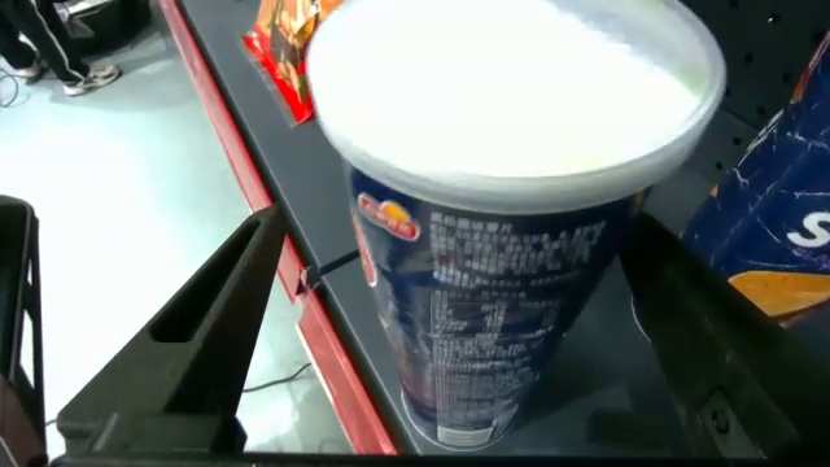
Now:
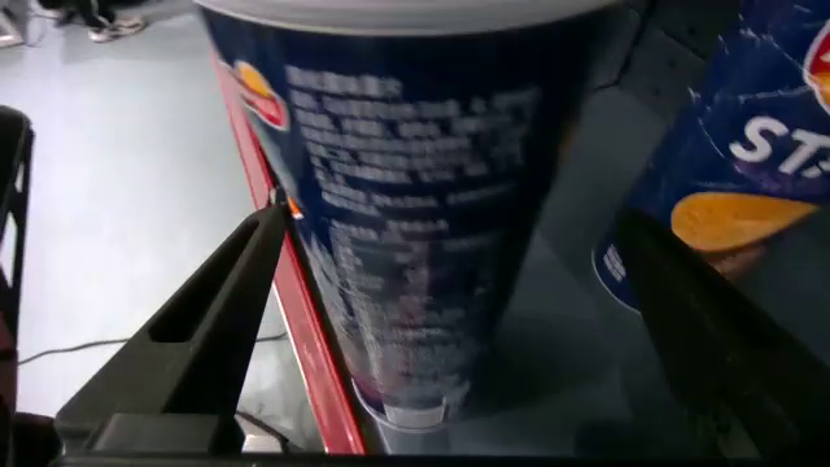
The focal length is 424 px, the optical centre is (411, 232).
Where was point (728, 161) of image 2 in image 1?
[785, 246]
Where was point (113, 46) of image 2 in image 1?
[89, 98]
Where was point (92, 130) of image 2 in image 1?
[76, 186]
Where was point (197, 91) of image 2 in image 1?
[180, 136]
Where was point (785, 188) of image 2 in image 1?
out of view
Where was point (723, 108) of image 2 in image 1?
[776, 200]
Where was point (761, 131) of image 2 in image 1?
[820, 223]
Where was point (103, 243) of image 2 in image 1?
[99, 301]
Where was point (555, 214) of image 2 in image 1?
hidden
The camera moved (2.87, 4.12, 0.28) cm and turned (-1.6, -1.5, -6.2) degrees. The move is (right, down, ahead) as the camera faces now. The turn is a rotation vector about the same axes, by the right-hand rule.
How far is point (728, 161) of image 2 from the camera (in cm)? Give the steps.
Match in image 1: (785, 246)
Lens distortion: small
With the camera's turn undone = (785, 246) rotated by (1.6, 1.5, 6.2) degrees = (801, 276)
Disparity in y = 276 - 161 = 115 px
Pixels from centre = 276 - 232 = 44 px
Depth = (focal length * move down - pixels from centre * move ahead) / disparity = (424 * 4.12 - 44 * 0.28) / 115 = (1746.88 - 12.32) / 115 = 1734.56 / 115 = 15.1 cm
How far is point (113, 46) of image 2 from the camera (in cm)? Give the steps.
Match in image 1: (89, 98)
Lens distortion: small
With the camera's turn undone = (89, 98) rotated by (1.6, 1.5, 6.2) degrees = (120, 54)
Disparity in y = 54 - 46 = 8 px, too small to triangulate
Estimated depth ≈ 207.2 cm
